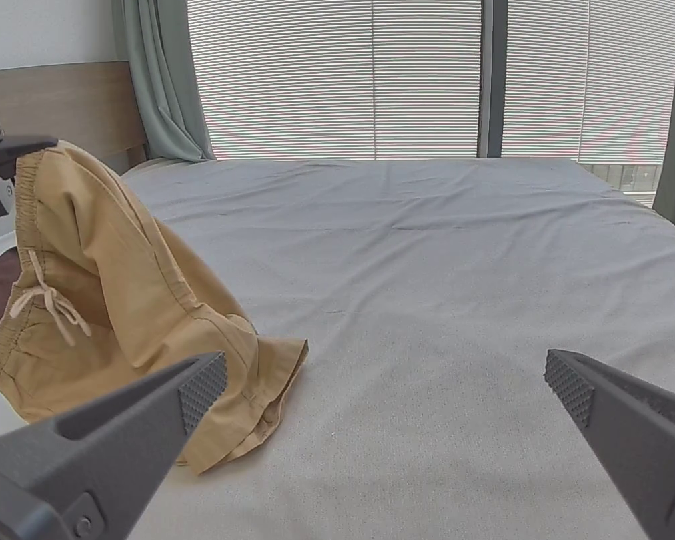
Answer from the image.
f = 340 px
camera to the surface at column 512, row 211 distance pls
Answer in a sentence.

Along the camera's viewing axis, the surface at column 512, row 211 is 0.831 metres out.

how far away is the surface at column 523, row 140 from the camera in this shot
Answer in a sentence.

Looking through the camera, the surface at column 523, row 140 is about 1.280 metres away.

How far off is the surface at column 503, row 136 from whoever took this picture? Answer in a sentence.

The surface at column 503, row 136 sits 1.285 metres from the camera.

Which is closer to where the photo was taken from, the surface at column 545, row 194 or the surface at column 261, row 445? Answer in a sentence.

Of the surface at column 261, row 445 and the surface at column 545, row 194, the one nearer the lens is the surface at column 261, row 445.

Tell me the distance between the camera and the surface at column 229, row 422. Answer in a sentence.

The surface at column 229, row 422 appears at a camera distance of 0.373 metres.

Is the surface at column 359, row 249 in excess of 0.9 metres from the lens?

no

Can you measure the surface at column 512, row 211 to the surface at column 359, row 249? Answer in a sentence.

The distance of the surface at column 512, row 211 from the surface at column 359, row 249 is about 0.436 metres.

